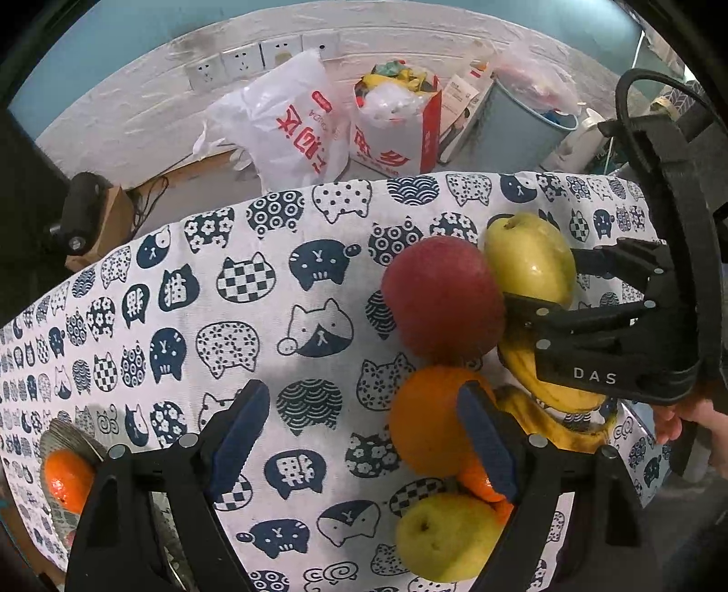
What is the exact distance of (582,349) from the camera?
0.09 meters

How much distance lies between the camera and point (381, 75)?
1.385 ft

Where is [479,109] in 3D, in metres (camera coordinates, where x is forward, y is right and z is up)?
(0.500, 0.279, 0.471)

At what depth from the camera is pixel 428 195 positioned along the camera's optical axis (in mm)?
191

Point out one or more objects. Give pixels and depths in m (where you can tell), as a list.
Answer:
- grey plate (68, 439)
- blue bin (523, 123): 0.443 m
- small tangerine (475, 478): 0.131 m
- orange (423, 419): 0.125 m
- cardboard box (104, 227)
- cat-print tablecloth (282, 291): 0.178 m

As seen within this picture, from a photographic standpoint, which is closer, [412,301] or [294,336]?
[412,301]

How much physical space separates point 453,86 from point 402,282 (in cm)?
65.6

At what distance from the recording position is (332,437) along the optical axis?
161 millimetres

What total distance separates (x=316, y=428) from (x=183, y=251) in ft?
0.50

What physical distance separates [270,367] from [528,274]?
16.8 cm

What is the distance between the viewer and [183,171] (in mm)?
626

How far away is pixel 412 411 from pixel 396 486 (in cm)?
7.3

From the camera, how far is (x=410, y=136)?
1.454 ft

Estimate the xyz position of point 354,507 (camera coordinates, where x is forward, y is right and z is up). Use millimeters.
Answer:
(149, -5, -132)

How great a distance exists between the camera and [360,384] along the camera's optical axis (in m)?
0.17

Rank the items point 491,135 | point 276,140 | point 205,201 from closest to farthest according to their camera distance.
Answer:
point 276,140 < point 491,135 < point 205,201

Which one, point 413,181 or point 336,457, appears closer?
point 336,457

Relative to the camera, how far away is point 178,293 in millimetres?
161
